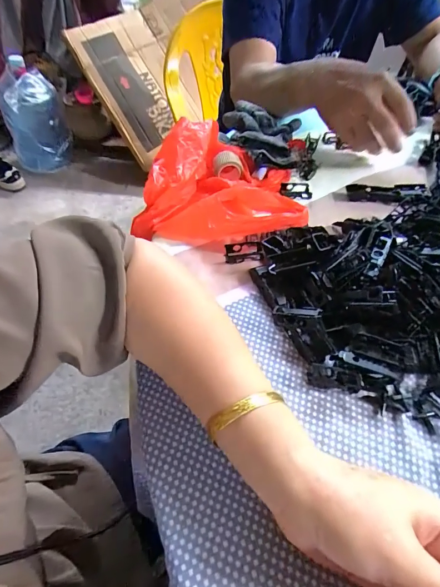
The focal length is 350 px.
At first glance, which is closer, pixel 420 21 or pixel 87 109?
pixel 420 21

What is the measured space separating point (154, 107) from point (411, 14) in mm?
1313

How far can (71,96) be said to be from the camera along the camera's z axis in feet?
6.686

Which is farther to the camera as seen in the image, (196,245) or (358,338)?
(196,245)

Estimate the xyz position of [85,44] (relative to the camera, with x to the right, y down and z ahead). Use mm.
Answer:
(-733, -1358, 1913)

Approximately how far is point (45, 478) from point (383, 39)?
1.149 meters

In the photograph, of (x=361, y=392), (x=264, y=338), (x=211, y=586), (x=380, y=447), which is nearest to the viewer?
(x=211, y=586)

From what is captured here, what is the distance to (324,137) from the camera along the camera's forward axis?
0.535 meters

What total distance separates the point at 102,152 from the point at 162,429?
2253 mm

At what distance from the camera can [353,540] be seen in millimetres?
167

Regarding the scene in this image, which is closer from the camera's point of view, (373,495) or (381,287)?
(373,495)

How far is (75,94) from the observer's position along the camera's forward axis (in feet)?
6.635

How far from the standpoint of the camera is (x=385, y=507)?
6.76 inches

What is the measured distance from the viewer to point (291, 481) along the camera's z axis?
18.4cm

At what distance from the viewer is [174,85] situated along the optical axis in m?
1.258

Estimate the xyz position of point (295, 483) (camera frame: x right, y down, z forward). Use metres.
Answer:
(0.039, 0.099, 0.182)

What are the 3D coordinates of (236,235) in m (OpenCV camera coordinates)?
(0.017, -0.060, 0.359)

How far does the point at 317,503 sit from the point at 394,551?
0.038 metres

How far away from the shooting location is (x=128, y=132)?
6.289 feet

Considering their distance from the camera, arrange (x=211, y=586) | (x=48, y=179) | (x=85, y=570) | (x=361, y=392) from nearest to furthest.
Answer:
(x=211, y=586), (x=361, y=392), (x=85, y=570), (x=48, y=179)

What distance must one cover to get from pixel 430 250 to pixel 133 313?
278 mm

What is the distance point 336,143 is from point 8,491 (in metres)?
0.556

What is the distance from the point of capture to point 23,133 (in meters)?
1.919
